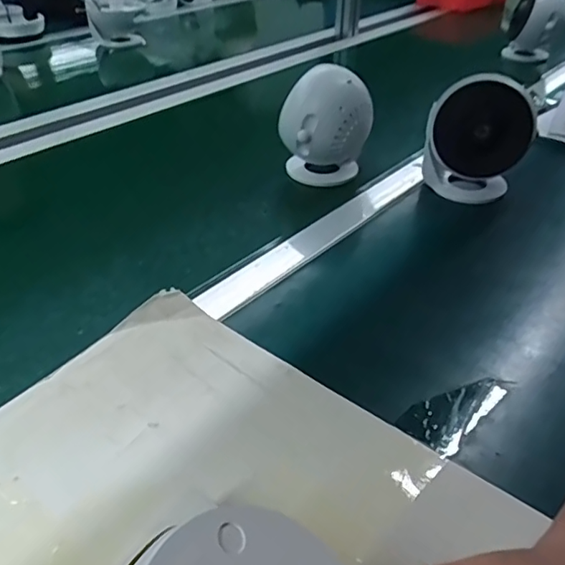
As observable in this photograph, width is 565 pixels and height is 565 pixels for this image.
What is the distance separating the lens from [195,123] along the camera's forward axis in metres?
1.46

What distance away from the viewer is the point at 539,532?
1.066 ft

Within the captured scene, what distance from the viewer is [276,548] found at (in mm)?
195

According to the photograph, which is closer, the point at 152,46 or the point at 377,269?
the point at 377,269

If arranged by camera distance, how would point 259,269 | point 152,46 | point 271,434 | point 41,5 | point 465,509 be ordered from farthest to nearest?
point 152,46 > point 41,5 > point 259,269 > point 271,434 > point 465,509

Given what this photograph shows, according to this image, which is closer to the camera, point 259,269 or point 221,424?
point 221,424

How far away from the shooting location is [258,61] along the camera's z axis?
1.37 m

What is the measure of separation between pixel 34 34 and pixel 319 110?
0.93 meters

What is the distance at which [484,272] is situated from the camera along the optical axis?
1.795 ft

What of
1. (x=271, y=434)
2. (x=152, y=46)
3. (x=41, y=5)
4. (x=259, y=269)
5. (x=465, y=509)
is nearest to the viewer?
(x=465, y=509)

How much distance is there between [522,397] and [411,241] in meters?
0.23

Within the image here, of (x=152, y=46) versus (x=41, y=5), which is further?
(x=152, y=46)

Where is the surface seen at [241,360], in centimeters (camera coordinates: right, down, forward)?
(-3.3, 6.3, 43.2)

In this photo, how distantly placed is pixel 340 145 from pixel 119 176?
3.896 feet

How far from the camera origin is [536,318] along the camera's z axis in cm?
47.6

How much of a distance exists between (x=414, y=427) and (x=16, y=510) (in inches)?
10.52

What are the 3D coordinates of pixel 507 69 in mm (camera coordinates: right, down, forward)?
(513, -487, 1226)

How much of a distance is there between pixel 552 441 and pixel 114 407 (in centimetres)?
31.2

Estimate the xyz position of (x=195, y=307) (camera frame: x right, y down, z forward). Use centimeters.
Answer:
(-7.7, 2.2, 47.6)

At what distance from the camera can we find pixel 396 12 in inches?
66.44

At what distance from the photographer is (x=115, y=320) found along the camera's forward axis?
1.576 ft

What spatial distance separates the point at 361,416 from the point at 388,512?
7.1 centimetres

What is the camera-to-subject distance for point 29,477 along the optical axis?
351 millimetres
